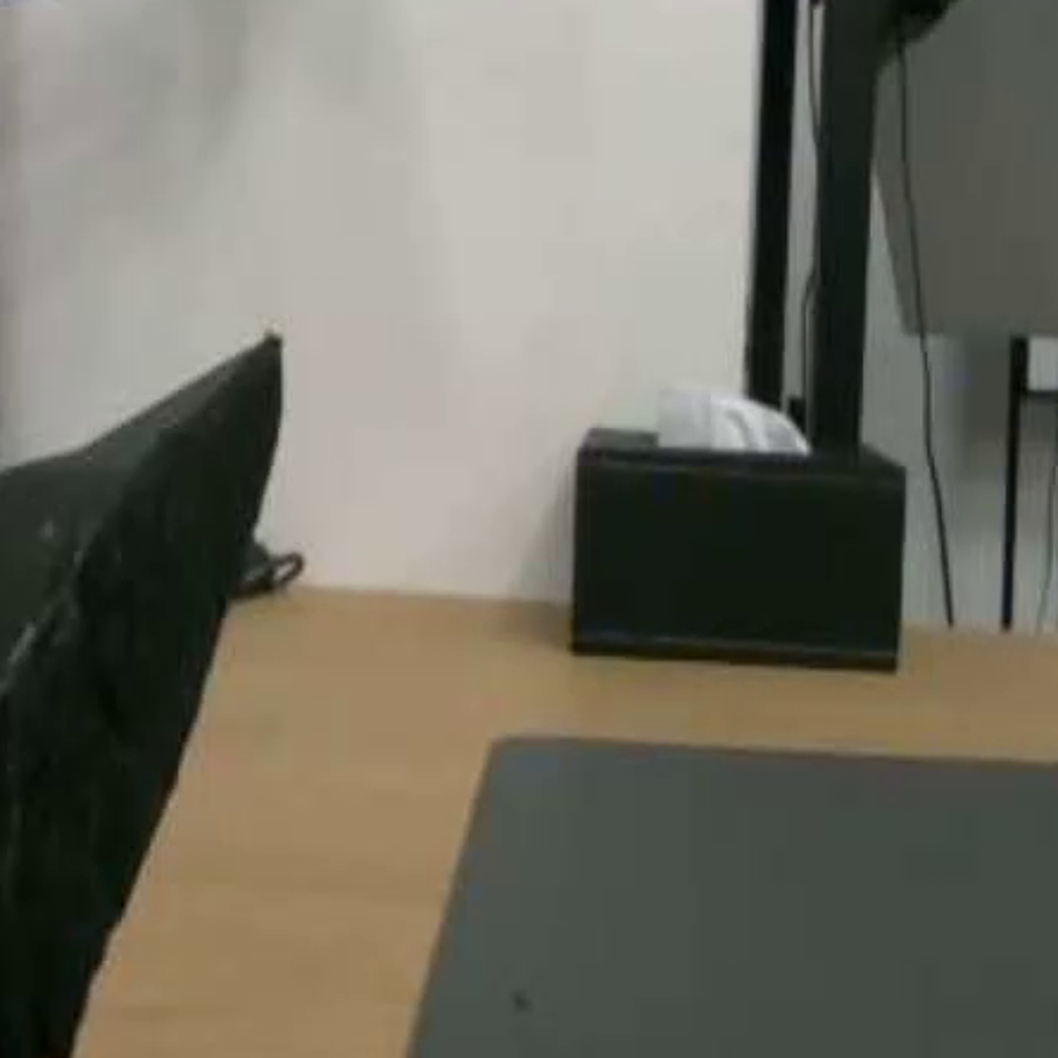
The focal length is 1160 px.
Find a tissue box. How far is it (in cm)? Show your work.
Pixel: (709, 555)
Edge pixels: (577, 541), (902, 558)
Size in the image = √((902 - 577)² + (558 - 541)²) = 325 px
True size ≈ 19.7 cm
Depth = focal length · true size / size in the image = 1160 · 19.7 / 325 = 70.3 cm
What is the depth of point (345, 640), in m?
0.709
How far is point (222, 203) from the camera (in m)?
0.823
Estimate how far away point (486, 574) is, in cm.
83.6
